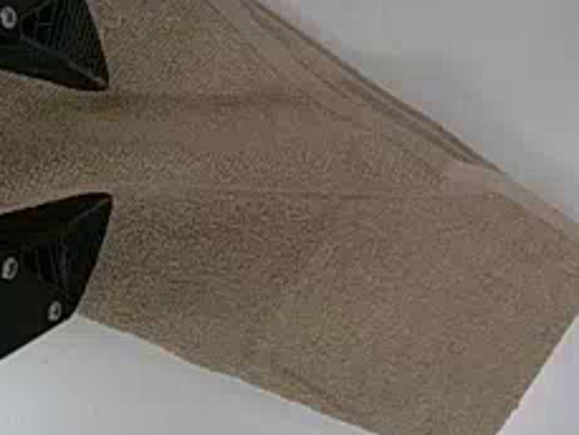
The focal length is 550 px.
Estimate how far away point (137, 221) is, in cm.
27.6
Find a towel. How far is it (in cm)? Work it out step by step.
Position in the image: (362, 256)
Edge pixels: (152, 339), (294, 34)
Span in the image = √((294 - 152)² + (339 - 34)²) = 336 px
True span ≈ 17.3 cm
Depth = focal length × true span / span in the image = 550 × 17.3 / 336 = 28.3 cm
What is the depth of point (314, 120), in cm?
28.7
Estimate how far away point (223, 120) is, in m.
0.276
